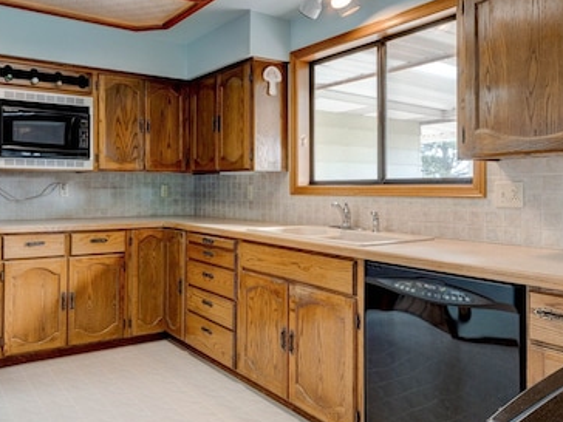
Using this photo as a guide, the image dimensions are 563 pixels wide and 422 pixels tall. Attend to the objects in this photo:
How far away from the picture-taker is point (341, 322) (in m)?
2.36

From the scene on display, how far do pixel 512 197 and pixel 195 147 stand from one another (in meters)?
2.41

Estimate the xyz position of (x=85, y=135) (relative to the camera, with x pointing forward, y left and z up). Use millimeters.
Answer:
(3511, 1474, 571)

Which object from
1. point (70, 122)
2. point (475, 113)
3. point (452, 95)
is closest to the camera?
point (475, 113)

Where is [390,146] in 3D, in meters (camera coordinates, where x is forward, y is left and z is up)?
(3.13, -0.64, 0.40)

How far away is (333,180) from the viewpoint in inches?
138

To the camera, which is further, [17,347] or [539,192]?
[17,347]

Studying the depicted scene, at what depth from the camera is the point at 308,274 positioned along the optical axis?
251 centimetres

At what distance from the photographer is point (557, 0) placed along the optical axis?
1966 mm

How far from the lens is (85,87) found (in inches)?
140

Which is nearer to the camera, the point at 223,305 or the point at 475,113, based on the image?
the point at 475,113

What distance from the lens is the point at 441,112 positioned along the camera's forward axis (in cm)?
289

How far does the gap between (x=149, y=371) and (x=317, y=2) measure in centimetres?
246

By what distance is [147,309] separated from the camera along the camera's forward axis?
3.62 metres

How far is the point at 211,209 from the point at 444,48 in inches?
91.5

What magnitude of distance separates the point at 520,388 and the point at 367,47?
215cm

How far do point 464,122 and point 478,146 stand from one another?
12cm

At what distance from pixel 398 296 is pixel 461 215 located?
2.48 ft

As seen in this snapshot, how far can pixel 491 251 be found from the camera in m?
2.26

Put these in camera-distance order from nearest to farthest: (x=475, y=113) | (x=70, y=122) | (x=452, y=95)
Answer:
(x=475, y=113) → (x=452, y=95) → (x=70, y=122)

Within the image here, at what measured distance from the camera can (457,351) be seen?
1944 millimetres

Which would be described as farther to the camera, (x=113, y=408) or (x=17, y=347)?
(x=17, y=347)

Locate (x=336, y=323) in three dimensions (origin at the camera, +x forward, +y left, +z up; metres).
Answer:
(2.39, -0.24, -0.51)
